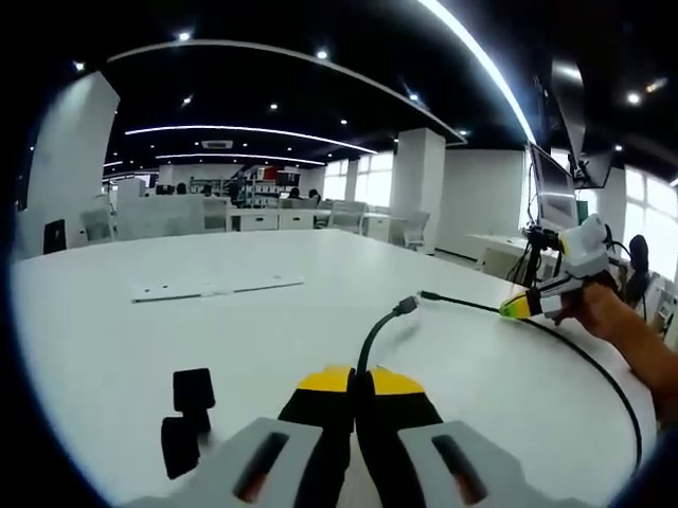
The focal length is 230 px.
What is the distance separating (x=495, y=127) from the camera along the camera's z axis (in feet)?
10.54

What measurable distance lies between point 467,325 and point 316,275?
283 millimetres

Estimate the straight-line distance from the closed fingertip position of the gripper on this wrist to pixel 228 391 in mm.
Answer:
111

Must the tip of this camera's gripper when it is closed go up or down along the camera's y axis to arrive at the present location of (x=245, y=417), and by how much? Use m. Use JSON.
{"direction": "down", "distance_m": 0.059}

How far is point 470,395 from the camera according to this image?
0.486ft

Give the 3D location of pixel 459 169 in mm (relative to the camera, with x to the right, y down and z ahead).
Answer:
(2671, -2348, 5017)

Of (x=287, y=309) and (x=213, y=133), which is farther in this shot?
(x=213, y=133)

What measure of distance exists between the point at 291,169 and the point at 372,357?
7.03 meters

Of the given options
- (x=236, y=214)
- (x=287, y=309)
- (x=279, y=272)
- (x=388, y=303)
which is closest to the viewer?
(x=287, y=309)

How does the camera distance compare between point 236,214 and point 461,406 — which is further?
point 236,214

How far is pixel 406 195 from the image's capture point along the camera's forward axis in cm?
451.0

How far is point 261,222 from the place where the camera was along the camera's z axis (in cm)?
217.0

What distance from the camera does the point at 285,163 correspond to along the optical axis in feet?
20.42

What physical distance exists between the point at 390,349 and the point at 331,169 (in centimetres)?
695.4

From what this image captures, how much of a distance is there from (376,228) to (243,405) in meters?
3.06

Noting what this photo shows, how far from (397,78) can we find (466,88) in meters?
1.10

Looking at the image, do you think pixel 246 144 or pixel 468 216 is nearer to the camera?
pixel 468 216

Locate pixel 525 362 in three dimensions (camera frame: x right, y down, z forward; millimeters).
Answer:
(193, 116, 180)

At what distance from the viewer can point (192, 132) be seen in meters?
4.01

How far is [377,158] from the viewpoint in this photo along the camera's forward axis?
20.436 ft

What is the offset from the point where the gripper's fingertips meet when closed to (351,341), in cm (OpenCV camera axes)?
(-0.2, 3.5, 10.4)

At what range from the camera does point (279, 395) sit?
143 millimetres

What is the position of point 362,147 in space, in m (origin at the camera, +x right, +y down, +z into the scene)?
(0.201, -3.296, 5.950)

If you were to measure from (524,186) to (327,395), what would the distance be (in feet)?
17.66

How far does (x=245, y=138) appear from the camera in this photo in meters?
5.16

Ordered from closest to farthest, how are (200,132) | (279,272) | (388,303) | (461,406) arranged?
(461,406)
(388,303)
(279,272)
(200,132)

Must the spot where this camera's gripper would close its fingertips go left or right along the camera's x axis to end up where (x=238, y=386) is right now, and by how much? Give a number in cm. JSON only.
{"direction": "left", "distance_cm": 9.1}
